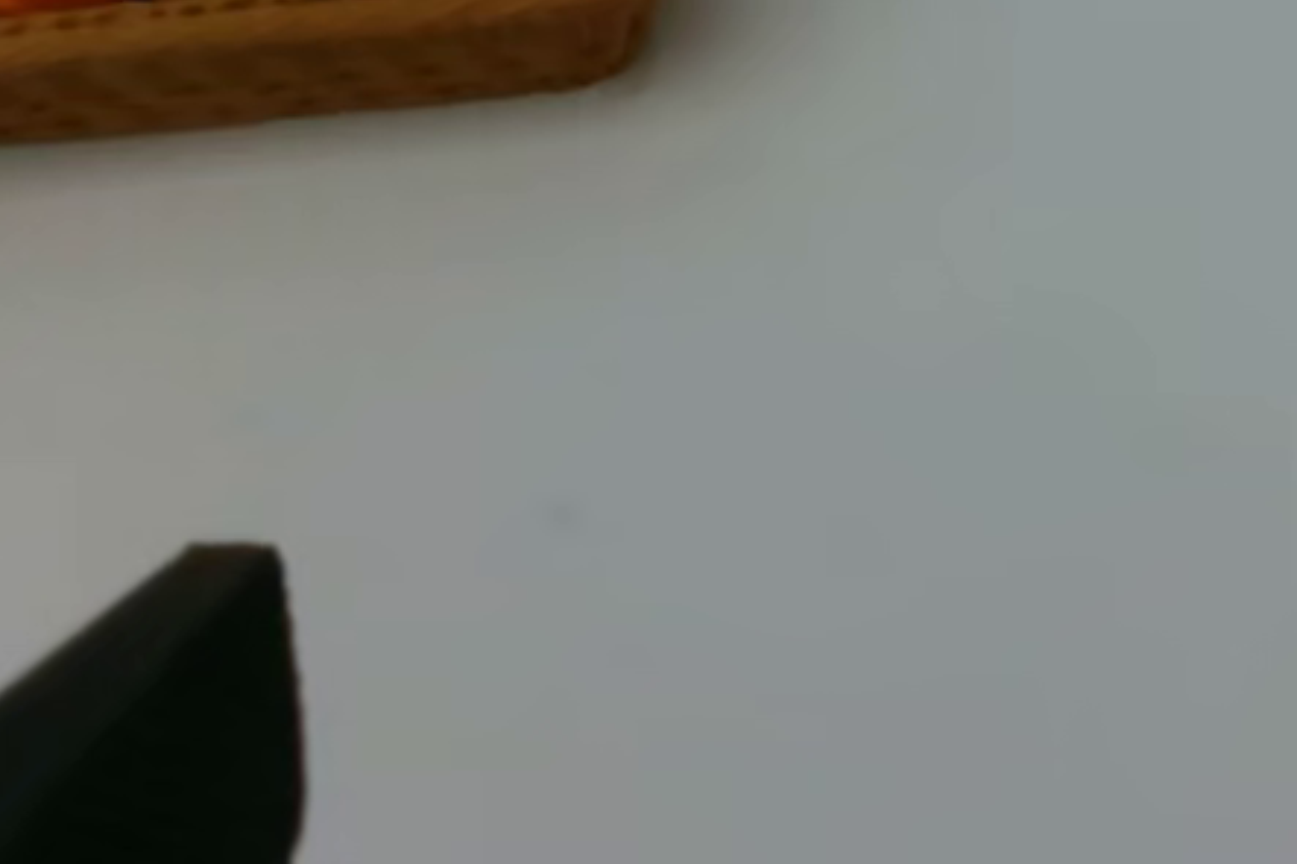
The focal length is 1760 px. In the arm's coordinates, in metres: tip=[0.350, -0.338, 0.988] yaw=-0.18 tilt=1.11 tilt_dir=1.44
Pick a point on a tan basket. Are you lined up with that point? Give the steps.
Tan basket: at (270, 45)
Spot straight below the gripper: below the picture
Offset right in the picture ≈ -0.189 m
Offset up in the picture ≈ 0.314 m
Picture right, in the arm's axes = (cos(yaw), sin(yaw)) = (cos(-0.18), sin(-0.18)) = (0.984, -0.179)
Picture up, in the arm's axes = (-sin(yaw), cos(yaw)) = (0.179, 0.984)
Move = offset right × picture right + offset up × picture up = -0.189 × (0.984, -0.179) + 0.314 × (0.179, 0.984) = (-0.130, 0.343) m
New position = tip + move = (0.350, -0.338) + (-0.130, 0.343) = (0.220, 0.005) m
Distance to move = √((-0.130)² + 0.343²) = 0.367 m
Lined up (within 0.02 m)? 0.367 ≥ 0.02, so no
